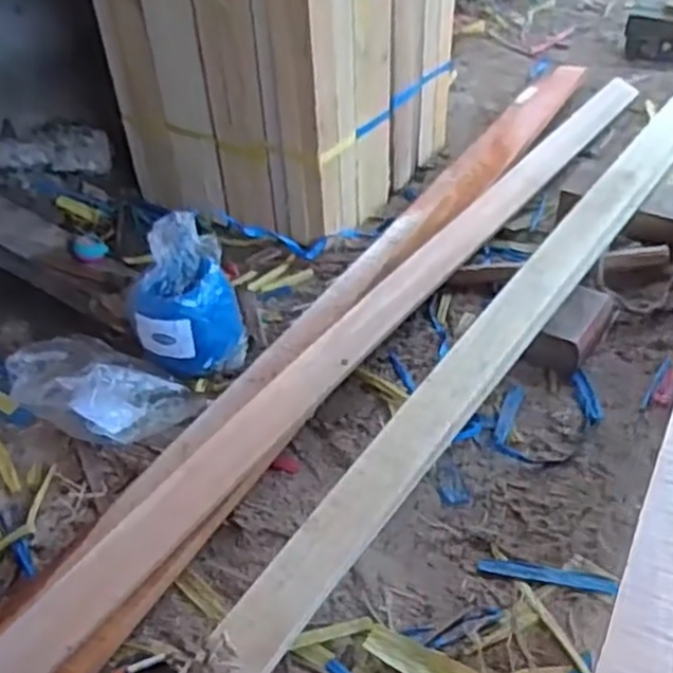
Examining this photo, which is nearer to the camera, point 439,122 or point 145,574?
point 145,574

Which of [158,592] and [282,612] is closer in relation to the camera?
[282,612]

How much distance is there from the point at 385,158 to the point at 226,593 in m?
1.045

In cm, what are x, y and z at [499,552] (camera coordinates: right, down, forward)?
(23.5, 31.1, 105.5)

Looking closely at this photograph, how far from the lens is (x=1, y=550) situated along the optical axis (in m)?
1.068

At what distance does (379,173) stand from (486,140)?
0.305 meters

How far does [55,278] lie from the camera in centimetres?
155.1

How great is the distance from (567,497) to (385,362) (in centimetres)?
39.9

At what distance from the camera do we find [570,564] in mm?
1035

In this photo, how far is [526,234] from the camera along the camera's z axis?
1.672 m

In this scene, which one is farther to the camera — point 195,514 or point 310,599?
point 195,514

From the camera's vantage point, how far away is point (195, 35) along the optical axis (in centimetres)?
154.3

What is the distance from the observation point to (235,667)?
0.773 m

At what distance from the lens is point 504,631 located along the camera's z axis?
93.5cm

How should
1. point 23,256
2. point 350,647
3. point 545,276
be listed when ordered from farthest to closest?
1. point 23,256
2. point 545,276
3. point 350,647

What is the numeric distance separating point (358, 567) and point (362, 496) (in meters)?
0.131

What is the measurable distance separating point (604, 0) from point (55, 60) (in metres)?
1.550

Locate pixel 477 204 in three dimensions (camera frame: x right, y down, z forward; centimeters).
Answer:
(28.5, -24.8, 160.4)

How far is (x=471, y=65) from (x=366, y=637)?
1765mm

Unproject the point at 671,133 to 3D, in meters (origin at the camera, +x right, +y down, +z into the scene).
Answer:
(0.706, -0.409, 1.699)

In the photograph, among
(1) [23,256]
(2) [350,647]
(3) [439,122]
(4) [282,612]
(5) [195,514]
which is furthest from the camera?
(3) [439,122]

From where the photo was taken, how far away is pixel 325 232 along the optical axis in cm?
161.6

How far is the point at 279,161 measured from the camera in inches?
62.41
